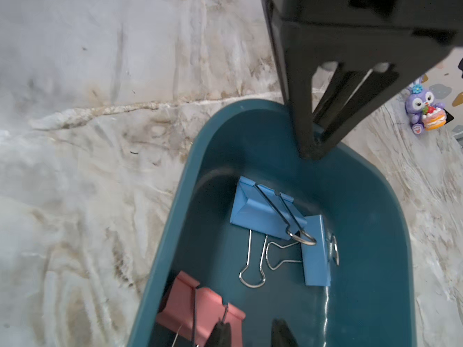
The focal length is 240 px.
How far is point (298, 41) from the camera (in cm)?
7.8
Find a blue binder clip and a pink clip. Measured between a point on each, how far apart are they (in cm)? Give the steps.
Blue binder clip: at (265, 211), depth ≈ 15.8 cm
Pink clip: at (176, 317), depth ≈ 12.1 cm
Difference across the image ≈ 6.8 cm
Depth difference = 15.8 - 12.1 = 3.7 cm
Distance = √(difference across the image² + depth difference²) = √(6.8² + 3.7²) = 7.7 cm
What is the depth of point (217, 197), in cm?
16.6
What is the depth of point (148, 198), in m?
0.15
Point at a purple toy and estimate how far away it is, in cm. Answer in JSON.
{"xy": [421, 99], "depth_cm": 34.6}
